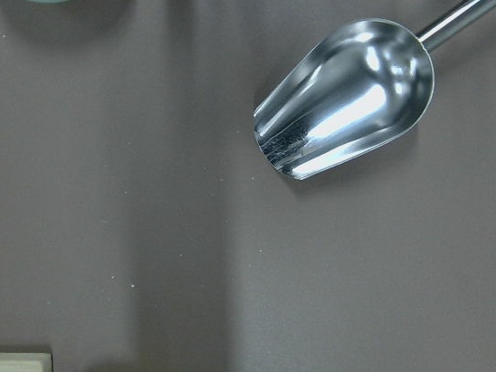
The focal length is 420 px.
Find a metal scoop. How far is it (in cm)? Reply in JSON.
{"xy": [358, 91], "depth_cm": 34.4}
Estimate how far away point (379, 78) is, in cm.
33.9
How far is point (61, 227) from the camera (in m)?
0.377
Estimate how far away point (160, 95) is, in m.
0.375
